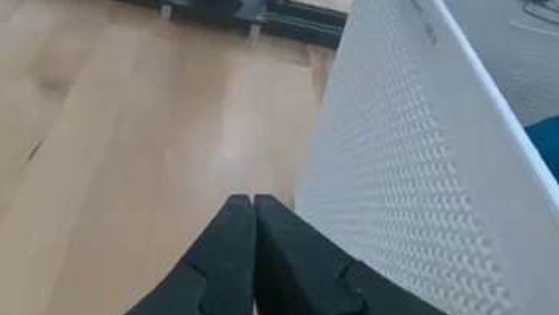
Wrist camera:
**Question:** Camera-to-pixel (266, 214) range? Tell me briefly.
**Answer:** It's about 97 millimetres away.

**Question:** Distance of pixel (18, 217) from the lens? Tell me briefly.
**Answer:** Somewhere near 328 millimetres.

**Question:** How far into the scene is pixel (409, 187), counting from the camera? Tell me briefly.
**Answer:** It's about 208 millimetres away.

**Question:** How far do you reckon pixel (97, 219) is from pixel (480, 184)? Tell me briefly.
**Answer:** 267 millimetres or so.

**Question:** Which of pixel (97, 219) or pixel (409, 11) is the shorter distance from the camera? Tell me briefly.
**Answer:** Pixel (409, 11) is in front.

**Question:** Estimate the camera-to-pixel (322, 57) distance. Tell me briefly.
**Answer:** Approximately 620 millimetres.

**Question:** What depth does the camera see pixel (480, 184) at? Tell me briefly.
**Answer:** Roughly 160 millimetres from the viewpoint.

